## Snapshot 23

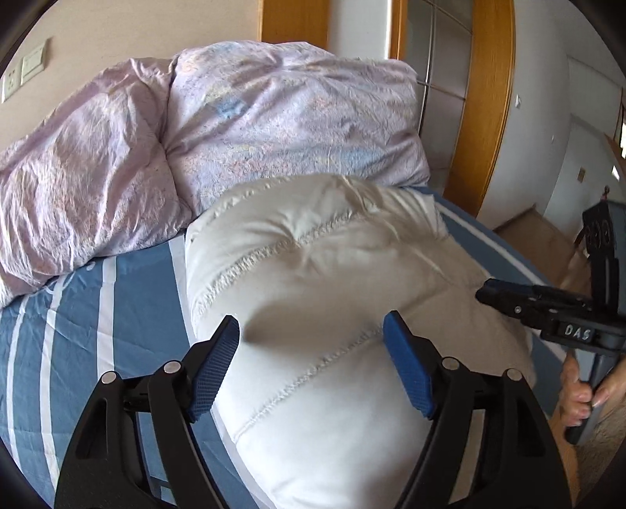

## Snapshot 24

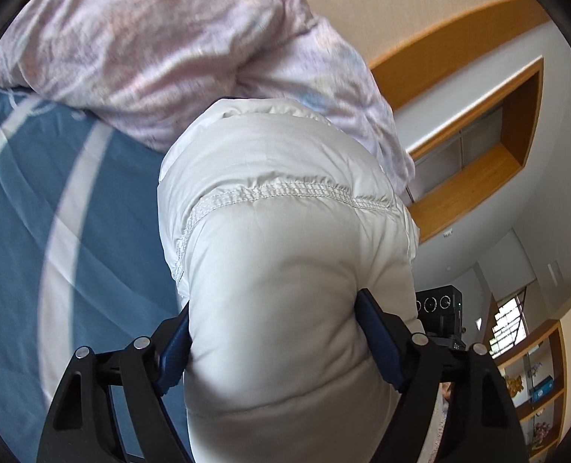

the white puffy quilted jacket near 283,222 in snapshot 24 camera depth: 9.6 centimeters
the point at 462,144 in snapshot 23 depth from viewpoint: 117.9 centimeters
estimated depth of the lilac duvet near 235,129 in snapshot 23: 36.2 centimeters
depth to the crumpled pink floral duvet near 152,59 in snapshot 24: 17.3 centimeters
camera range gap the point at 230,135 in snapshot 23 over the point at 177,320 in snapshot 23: 12.3 centimeters
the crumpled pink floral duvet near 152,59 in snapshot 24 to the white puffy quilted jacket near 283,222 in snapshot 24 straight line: 25.6 centimeters
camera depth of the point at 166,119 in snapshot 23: 31.9 centimeters
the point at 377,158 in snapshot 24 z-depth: 45.5 centimeters
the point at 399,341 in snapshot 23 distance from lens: 9.4 centimeters
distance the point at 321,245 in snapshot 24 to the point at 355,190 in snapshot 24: 4.2 centimeters
